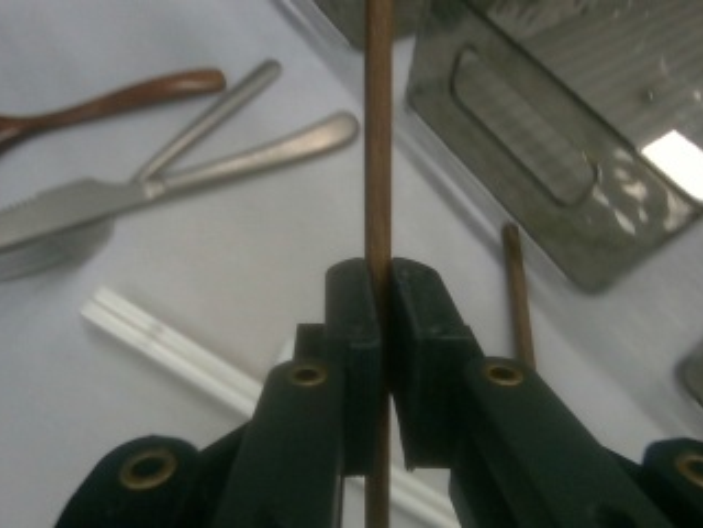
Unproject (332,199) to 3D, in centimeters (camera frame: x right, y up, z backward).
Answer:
(-1.0, 3.3, -24.2)

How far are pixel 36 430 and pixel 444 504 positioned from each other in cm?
16.2

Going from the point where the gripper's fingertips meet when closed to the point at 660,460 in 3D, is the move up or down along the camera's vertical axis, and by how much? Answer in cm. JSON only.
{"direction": "down", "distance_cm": 1.6}

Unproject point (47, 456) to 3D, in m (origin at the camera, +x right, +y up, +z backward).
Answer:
(-0.117, -0.074, -0.179)

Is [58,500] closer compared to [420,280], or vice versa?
[420,280]

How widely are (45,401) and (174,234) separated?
8.9 centimetres

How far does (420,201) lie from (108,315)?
6.06 inches

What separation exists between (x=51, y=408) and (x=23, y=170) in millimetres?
126

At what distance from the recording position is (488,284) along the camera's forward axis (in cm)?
22.6

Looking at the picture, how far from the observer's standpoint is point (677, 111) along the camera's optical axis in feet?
0.93

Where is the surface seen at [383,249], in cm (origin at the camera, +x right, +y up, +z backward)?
(0.6, 0.3, -9.4)

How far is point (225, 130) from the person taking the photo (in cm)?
25.7

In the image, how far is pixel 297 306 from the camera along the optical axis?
0.703ft

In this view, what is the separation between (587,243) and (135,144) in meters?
0.23

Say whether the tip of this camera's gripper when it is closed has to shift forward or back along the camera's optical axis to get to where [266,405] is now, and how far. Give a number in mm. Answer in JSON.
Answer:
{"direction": "back", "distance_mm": 51}

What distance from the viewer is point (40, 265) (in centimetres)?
21.2

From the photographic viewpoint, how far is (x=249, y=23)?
11.70 inches

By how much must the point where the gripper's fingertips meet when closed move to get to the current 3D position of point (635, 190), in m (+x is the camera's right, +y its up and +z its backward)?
(0.097, 0.033, -0.061)

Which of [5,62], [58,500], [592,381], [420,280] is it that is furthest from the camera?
[5,62]

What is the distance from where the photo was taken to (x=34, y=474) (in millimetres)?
175

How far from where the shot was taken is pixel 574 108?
178 mm

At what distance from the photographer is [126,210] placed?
0.748 feet

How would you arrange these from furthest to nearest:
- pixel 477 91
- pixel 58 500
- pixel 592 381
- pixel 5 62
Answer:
1. pixel 5 62
2. pixel 477 91
3. pixel 592 381
4. pixel 58 500

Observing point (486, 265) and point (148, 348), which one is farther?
point (486, 265)

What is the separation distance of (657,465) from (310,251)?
0.599ft

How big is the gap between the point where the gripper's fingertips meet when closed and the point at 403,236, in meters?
0.13

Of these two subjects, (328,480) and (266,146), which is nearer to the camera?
(328,480)
